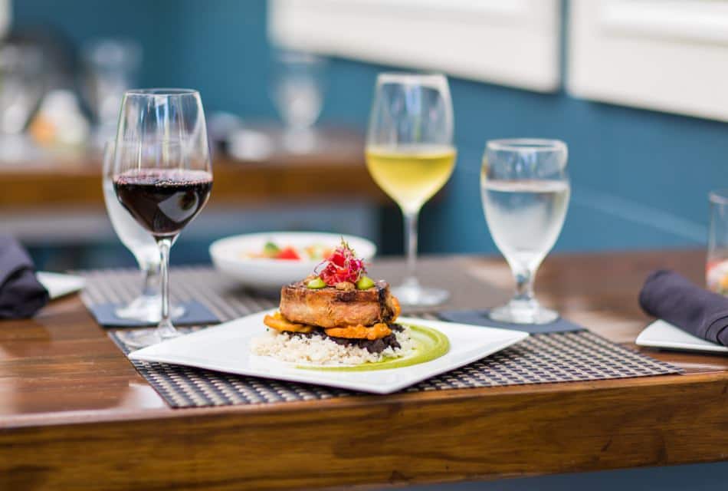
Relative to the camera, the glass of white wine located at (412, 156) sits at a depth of 1.81 m.
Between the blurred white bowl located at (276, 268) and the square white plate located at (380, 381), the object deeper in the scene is the blurred white bowl.
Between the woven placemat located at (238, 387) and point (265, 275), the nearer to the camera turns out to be the woven placemat located at (238, 387).
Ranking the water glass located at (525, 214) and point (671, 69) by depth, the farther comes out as point (671, 69).
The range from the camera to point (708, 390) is 1.50 m.
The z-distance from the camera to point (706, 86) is 2.20 m.
